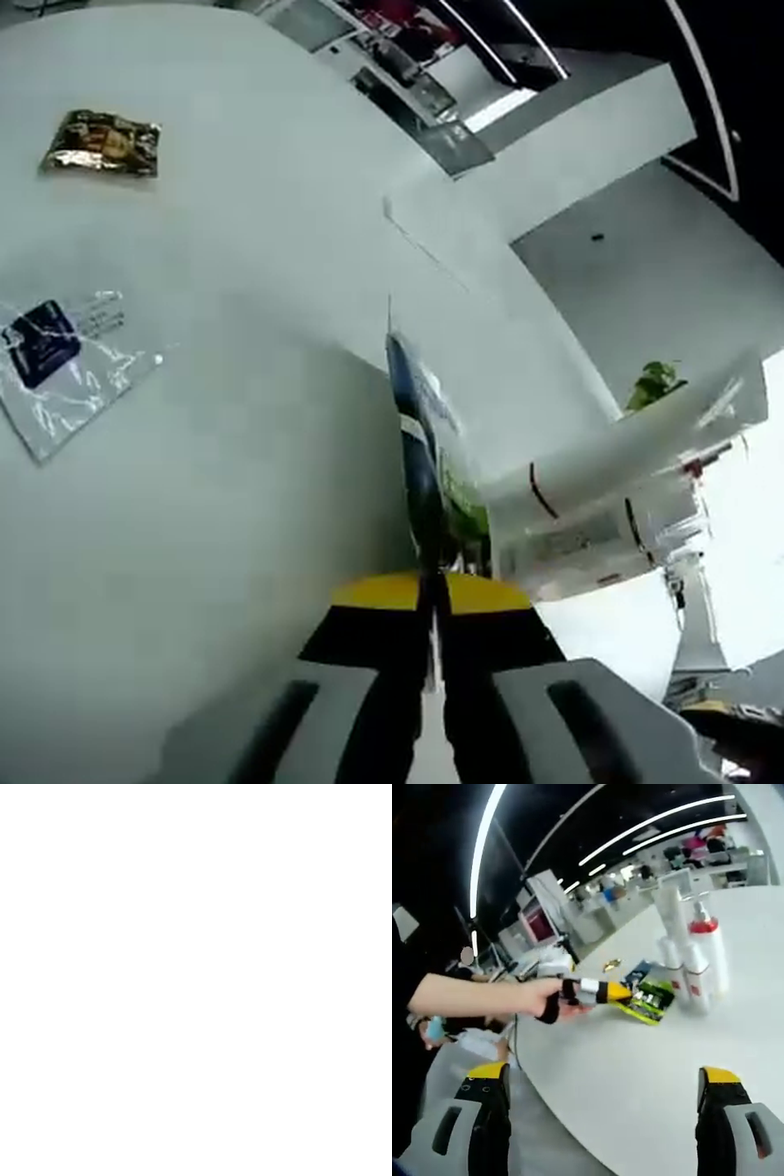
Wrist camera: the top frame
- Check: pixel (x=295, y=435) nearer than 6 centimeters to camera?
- Nope.
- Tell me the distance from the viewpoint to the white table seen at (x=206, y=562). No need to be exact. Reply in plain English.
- Roughly 9 centimeters.
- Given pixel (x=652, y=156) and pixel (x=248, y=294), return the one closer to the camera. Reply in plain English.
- The nearer one is pixel (x=248, y=294).
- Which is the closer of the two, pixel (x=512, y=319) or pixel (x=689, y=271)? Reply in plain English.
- pixel (x=512, y=319)
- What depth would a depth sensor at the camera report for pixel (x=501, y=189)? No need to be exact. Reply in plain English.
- Around 239 centimeters.
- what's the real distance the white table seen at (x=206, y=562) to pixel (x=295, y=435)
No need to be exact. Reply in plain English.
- Roughly 6 centimeters in a straight line.
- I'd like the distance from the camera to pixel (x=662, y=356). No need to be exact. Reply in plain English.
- About 212 centimeters.
